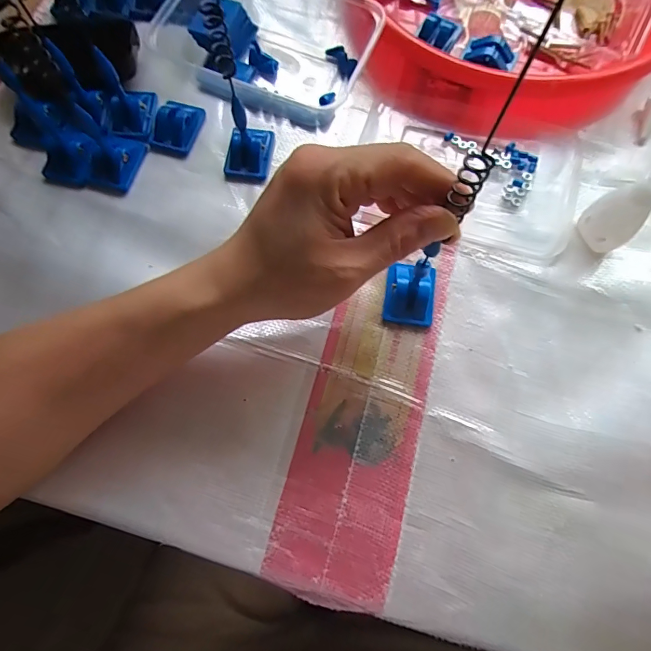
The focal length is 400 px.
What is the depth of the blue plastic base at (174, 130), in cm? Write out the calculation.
Opposite edges: (183, 103), (170, 156)
Actual size ≈ 4.4 cm
Size in the image = √((183 - 170)² + (156 - 103)²) = 55 px
Depth = focal length · actual size / size in the image = 400 · 4.4 / 55 = 32.0 cm
